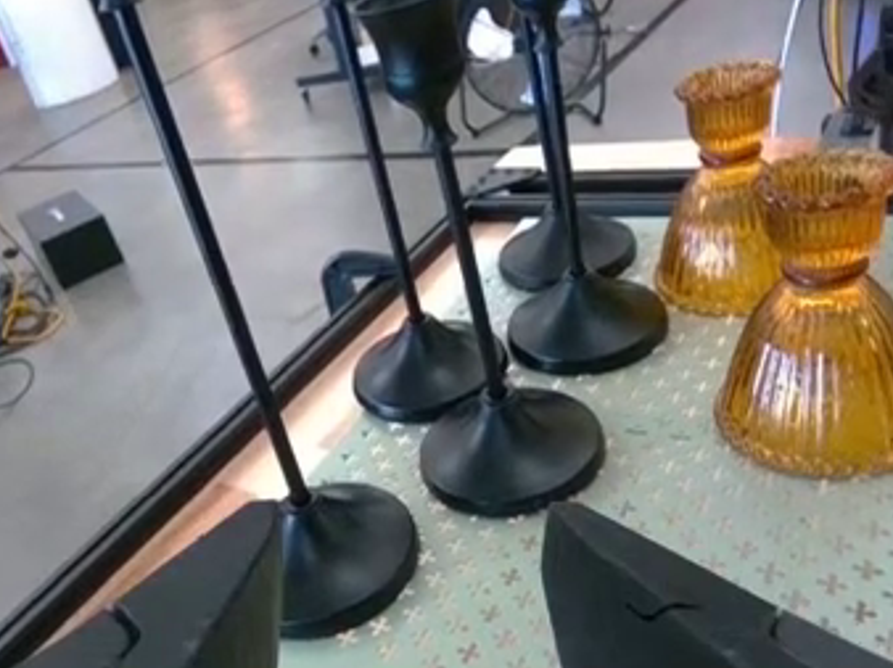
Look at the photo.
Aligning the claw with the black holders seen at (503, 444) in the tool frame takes 5 centimetres right and 7 centimetres down.
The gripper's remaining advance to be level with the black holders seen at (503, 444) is 18 centimetres.
